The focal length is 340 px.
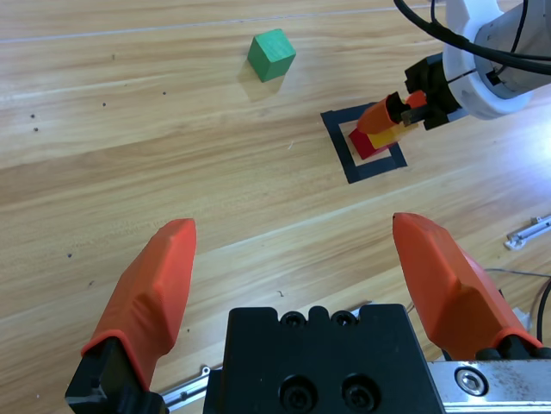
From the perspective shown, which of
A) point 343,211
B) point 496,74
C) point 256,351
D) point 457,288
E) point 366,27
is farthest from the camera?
point 366,27

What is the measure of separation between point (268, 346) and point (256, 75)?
42.2 cm

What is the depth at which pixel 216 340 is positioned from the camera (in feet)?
1.130

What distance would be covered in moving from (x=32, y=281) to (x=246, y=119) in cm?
28.2

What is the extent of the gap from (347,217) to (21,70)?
40.0 centimetres

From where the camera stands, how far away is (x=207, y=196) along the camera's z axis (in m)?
0.380

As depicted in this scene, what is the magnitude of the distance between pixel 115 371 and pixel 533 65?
0.988 feet

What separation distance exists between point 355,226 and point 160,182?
0.783 feet

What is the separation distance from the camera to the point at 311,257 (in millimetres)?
398

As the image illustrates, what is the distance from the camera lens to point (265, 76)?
0.428 m

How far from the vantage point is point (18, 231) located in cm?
31.9

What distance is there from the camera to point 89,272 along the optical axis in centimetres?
32.7

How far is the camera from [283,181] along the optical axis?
1.353ft

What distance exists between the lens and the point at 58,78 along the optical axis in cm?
36.6

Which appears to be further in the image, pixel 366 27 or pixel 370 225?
pixel 366 27

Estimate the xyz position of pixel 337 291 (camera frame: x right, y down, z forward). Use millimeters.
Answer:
(74, 95, 396)

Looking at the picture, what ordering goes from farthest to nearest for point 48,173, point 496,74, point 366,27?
point 366,27 > point 48,173 > point 496,74

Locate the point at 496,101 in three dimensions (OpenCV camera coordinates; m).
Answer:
(0.187, -0.091, 0.283)

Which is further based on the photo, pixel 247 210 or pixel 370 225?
pixel 370 225

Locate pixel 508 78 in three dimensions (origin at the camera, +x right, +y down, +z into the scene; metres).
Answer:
(0.185, -0.104, 0.265)

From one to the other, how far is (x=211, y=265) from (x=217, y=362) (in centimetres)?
9.8

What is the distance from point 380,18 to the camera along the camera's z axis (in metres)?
0.533

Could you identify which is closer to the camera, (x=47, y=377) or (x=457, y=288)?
(x=457, y=288)
